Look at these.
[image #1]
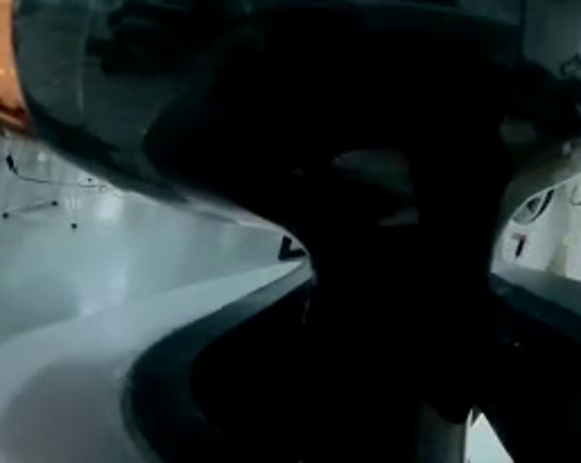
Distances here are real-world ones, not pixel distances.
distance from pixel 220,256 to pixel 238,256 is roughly 0.3 feet
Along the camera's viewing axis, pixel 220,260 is 6.6 feet out.
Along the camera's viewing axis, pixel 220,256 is 6.7 feet out.
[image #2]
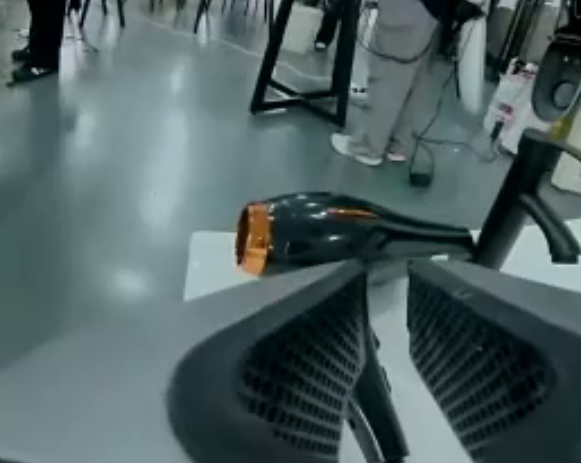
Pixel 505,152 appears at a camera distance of 5.8 feet.
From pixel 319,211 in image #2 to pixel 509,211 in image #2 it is 0.6 feet.
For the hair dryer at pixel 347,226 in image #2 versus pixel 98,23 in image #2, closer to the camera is the hair dryer at pixel 347,226 in image #2.
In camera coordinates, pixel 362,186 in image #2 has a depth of 4.3 feet.
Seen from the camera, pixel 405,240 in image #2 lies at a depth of 1.0 feet.
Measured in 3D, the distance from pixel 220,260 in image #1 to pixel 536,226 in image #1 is 6.7 feet.
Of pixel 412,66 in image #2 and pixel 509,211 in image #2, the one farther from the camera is pixel 412,66 in image #2.
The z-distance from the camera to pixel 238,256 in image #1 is 6.8 feet.
